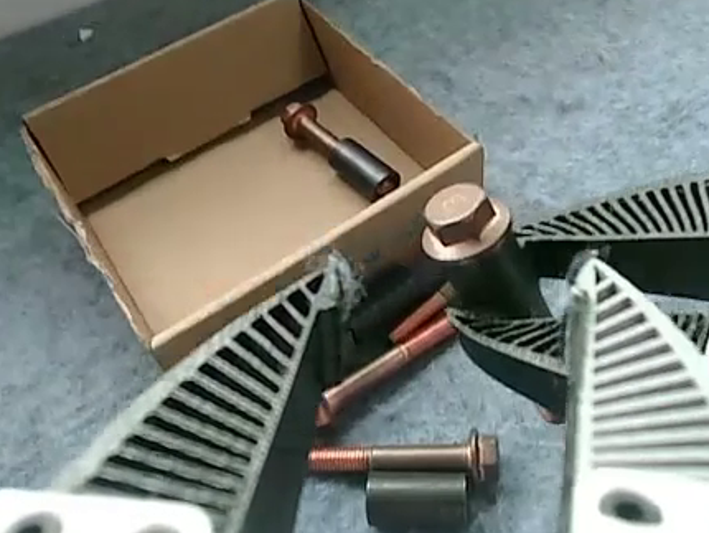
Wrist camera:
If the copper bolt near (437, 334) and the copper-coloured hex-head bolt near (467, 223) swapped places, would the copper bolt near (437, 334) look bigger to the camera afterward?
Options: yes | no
yes
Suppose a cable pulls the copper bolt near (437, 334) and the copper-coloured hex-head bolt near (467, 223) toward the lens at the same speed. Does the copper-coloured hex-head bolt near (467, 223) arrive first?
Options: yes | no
yes
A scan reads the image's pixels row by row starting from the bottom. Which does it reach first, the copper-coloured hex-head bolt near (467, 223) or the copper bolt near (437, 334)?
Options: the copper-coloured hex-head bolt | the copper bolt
the copper bolt
